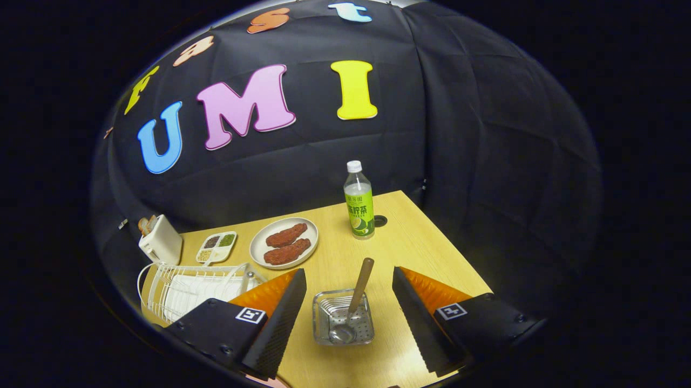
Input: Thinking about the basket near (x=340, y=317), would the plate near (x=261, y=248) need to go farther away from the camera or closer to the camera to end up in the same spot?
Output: closer
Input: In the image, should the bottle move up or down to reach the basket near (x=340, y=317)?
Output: down
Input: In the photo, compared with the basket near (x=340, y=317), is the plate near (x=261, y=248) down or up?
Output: up
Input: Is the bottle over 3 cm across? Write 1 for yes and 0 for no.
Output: 1
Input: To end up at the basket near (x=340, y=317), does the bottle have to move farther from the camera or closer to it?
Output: closer
